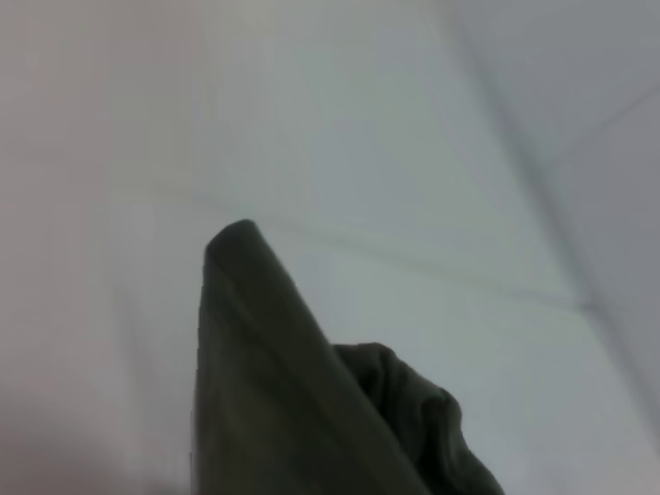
Compare the depth of the spot at pixel 556,345 and the spot at pixel 436,78; which is closer to the camera? the spot at pixel 556,345
How far off is the spot at pixel 621,195 from whoever took this picture? Roughly is fine. approximately 37 inches
Of the spot at pixel 376,333 and the spot at pixel 390,200, which sits deeper in the scene? the spot at pixel 390,200
How far is the spot at pixel 387,27 from me, looking through this camera? Roughly is fine. approximately 41 inches
How far do you reckon the spot at pixel 376,333 is from the spot at pixel 436,78? Roughly is fine. approximately 23 inches
